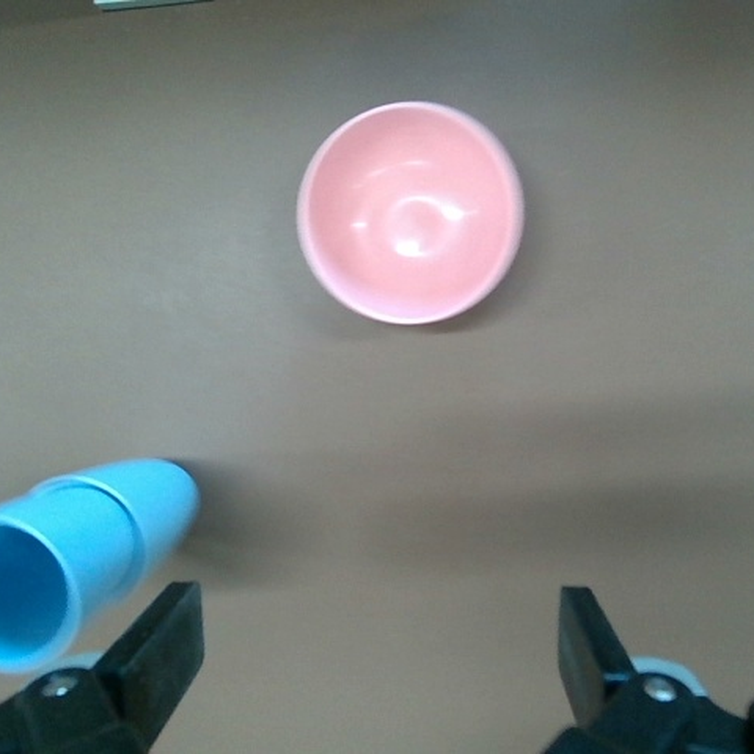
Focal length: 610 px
how far left-right is the blue cup at pixel [36, 603] relative to the hand
Use inches.
Answer:
left 7.7 inches
In the approach direction, what's the distance between the fingertips and the blue cup at pixel [36, 603] in inches?
Answer:
roughly 6.0 inches
